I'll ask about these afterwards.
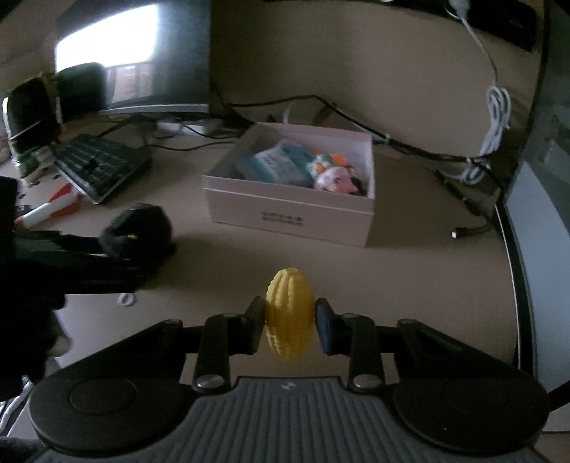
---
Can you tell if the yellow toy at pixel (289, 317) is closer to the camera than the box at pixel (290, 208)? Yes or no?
Yes.
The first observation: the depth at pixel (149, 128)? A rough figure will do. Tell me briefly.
That's 614mm.
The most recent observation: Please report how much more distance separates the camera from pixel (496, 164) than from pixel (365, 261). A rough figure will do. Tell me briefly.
57mm more distance.
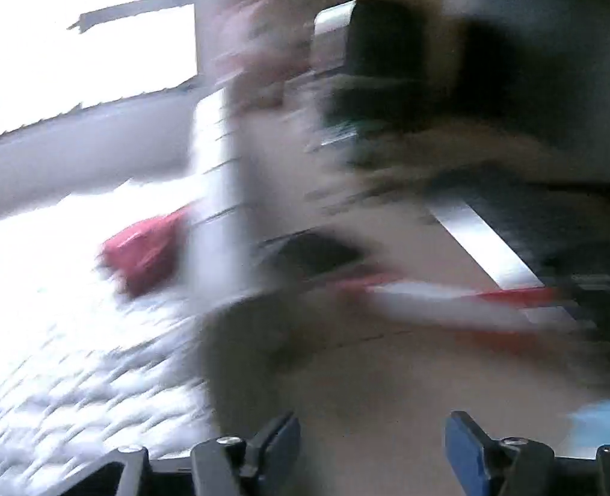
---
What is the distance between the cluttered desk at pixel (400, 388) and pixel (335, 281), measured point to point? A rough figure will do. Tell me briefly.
roughly 125mm
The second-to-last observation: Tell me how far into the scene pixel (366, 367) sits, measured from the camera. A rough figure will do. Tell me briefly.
63mm.
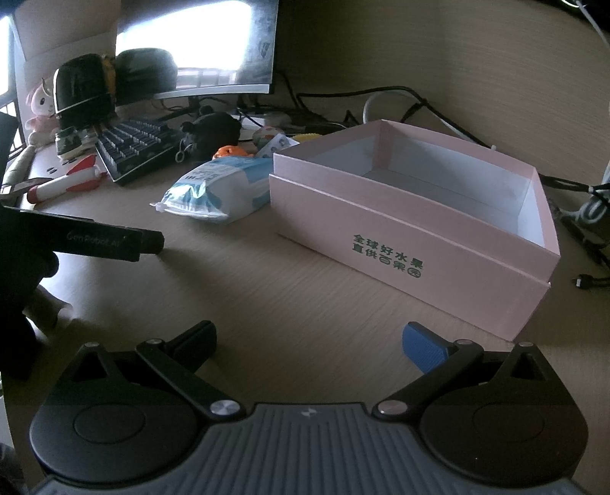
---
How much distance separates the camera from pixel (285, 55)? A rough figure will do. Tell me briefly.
The depth is 461mm.
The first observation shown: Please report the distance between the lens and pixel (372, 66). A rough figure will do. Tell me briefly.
About 382mm from the camera.
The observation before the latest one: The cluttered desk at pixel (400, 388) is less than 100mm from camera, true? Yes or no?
No.
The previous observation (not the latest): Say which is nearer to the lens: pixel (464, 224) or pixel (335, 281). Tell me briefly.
pixel (335, 281)
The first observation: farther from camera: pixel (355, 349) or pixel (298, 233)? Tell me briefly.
Pixel (298, 233) is more distant.
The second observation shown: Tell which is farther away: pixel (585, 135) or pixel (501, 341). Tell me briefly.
It would be pixel (585, 135).
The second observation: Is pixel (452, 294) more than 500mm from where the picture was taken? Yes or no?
No.
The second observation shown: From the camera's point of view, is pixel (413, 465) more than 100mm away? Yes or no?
Yes.
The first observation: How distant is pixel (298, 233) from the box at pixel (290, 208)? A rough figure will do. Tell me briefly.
It comes to 37mm.
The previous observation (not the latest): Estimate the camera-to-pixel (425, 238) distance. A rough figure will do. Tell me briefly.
511mm or so.
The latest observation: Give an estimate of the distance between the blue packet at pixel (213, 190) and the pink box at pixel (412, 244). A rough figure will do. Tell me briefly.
Straight line: 156mm.
